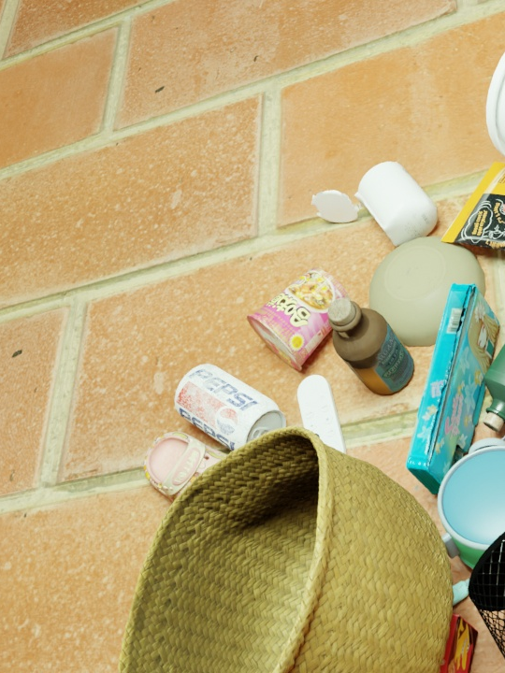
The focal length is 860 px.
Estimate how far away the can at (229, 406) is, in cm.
107.3
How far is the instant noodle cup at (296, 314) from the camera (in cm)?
109.9
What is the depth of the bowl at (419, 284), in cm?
107.0
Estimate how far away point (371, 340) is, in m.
0.96
